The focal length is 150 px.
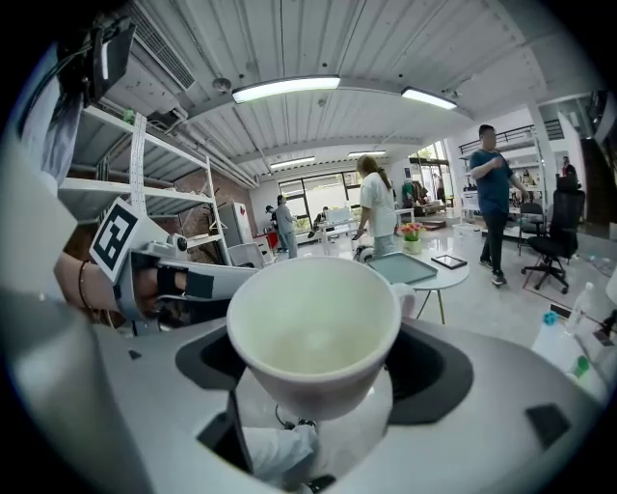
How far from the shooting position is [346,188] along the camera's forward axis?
5.01 m

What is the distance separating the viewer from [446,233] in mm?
2891

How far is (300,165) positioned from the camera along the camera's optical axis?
15.253 feet

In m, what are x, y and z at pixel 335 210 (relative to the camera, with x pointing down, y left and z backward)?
(-0.655, -0.436, -2.717)

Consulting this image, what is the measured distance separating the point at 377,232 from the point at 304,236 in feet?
12.94

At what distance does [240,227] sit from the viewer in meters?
2.30

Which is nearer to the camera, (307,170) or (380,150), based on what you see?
(380,150)

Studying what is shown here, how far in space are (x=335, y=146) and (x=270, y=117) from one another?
6.023 feet

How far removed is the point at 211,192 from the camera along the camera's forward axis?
145.4 centimetres

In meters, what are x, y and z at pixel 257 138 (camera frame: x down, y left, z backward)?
(-2.271, 1.158, -2.582)

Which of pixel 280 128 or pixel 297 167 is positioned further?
pixel 297 167

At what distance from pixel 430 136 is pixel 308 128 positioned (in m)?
3.67

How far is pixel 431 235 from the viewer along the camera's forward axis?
3041 millimetres

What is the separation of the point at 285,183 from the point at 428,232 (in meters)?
4.78

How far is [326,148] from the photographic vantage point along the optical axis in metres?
3.58

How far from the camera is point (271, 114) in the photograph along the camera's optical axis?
6.380 ft

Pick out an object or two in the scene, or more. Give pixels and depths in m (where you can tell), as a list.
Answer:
- white cup [314, 323]
- tray [415, 268]: 0.591 m

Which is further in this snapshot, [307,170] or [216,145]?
[307,170]
